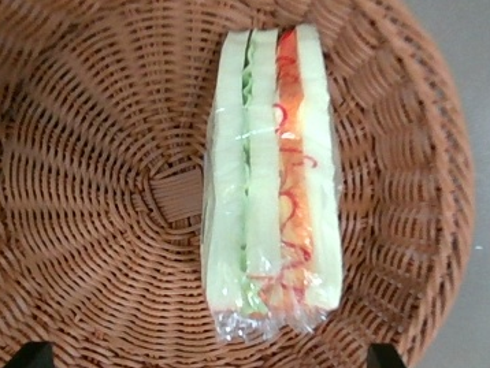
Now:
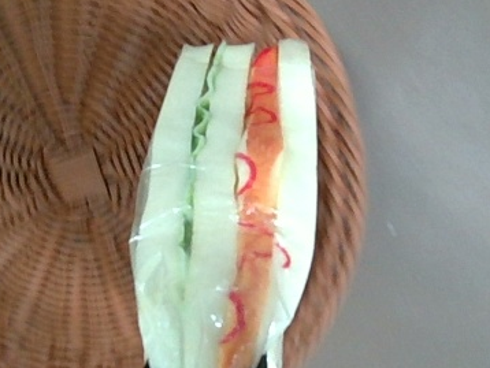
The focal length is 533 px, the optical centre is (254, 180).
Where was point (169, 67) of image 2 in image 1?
hidden
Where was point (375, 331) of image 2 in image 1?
[460, 350]
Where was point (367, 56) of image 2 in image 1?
[464, 84]
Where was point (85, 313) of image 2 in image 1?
[180, 329]
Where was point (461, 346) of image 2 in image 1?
out of view
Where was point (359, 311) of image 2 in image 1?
[445, 330]
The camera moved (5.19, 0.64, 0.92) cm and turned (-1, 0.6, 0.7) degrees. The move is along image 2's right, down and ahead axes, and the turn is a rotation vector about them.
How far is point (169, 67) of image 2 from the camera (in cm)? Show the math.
Match in image 1: hidden, so can't triangulate
Estimated depth ≈ 27.4 cm
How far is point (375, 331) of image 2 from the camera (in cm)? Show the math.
Match in image 1: (460, 350)
Lens distortion: small
With the camera's turn undone = (460, 350) rotated by (1, -0.6, -0.7) degrees = (455, 337)
Disparity in x = 455 - 375 = 80 px
Pixels from centre = 455 - 254 = 201 px
Depth = (focal length · move right - pixels from centre · move ahead) / disparity = (533 · 5.19 - 201 · 0.92) / 80 = (2766.27 - 184.92) / 80 = 2581.35 / 80 = 32.3 cm
